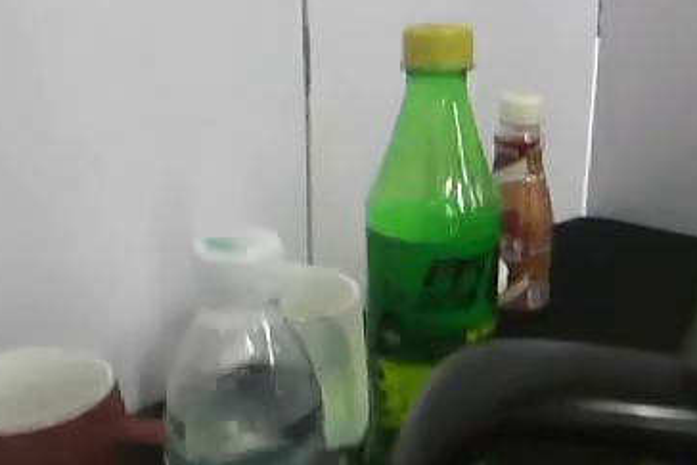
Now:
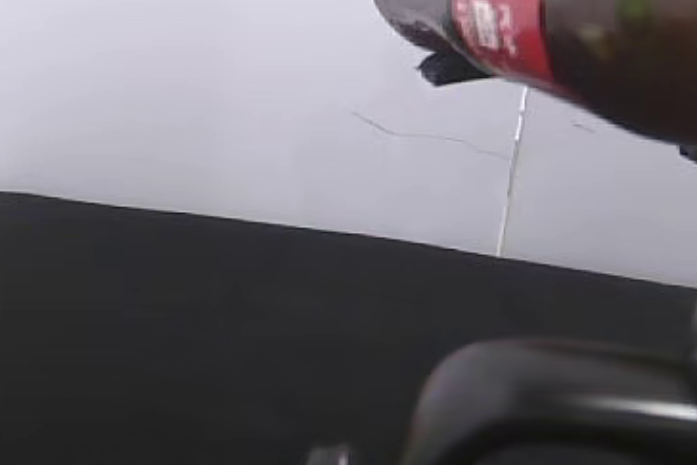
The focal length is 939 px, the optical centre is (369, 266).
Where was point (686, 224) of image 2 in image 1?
out of view
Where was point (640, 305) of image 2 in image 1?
out of view
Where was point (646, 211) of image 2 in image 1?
out of view
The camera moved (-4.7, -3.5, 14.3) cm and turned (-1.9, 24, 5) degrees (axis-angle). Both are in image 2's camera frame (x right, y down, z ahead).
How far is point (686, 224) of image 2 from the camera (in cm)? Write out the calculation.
Same point in image 1: out of view, so can't triangulate
Depth by eye ≈ 70.4 cm
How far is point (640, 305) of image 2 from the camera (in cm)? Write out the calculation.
Same point in image 1: out of view, so can't triangulate
Depth by eye ≈ 65.7 cm
